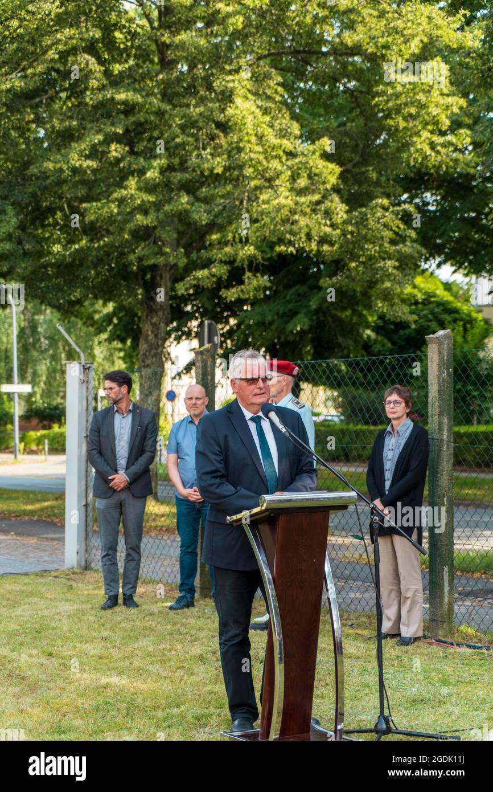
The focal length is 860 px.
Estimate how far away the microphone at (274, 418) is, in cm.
444.9
